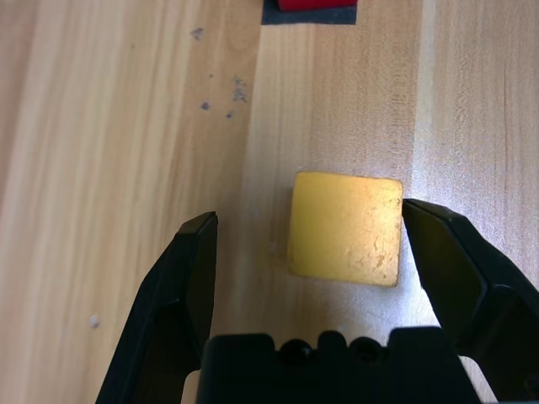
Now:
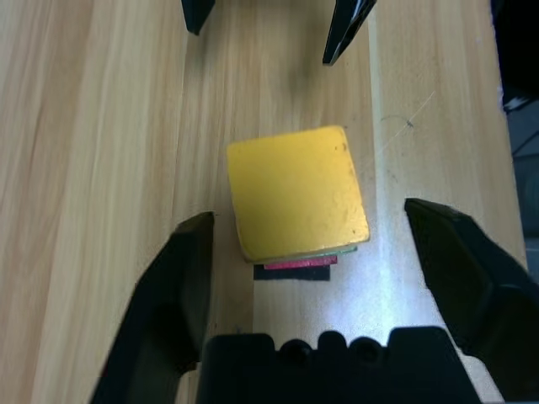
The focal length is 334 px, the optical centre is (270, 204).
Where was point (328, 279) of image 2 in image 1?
[357, 19]
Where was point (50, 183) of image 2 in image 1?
out of view
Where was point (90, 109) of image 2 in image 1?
out of view
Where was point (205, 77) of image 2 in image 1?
out of view
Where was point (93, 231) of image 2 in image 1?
out of view
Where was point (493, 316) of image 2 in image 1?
on the gripper
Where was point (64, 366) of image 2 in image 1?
[44, 114]
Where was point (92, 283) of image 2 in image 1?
[78, 29]
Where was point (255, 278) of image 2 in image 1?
[265, 20]
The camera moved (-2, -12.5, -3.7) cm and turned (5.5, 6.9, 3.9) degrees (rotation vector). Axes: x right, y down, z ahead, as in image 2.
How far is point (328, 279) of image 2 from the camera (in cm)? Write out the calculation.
Same point in image 1: (357, 19)
Lens distortion: small
Corrected for the turn = (357, 19) rotated by (-5.5, -6.9, -3.9) degrees = (301, 58)
Disparity in y = 58 - 279 = -221 px
Pixels from centre = 58 - 204 = -146 px
Depth = (focal length * move down - pixels from centre * move ahead) / disparity = (334 * (-12.5) - (-146) * (-3.7)) / (-221) = (-4175 - 540.2) / (-221) = -4715.2 / (-221) = 21.3 cm
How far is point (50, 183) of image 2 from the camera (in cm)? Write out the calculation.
Same point in image 1: out of view, so can't triangulate
Estimated depth ~ 23.2 cm
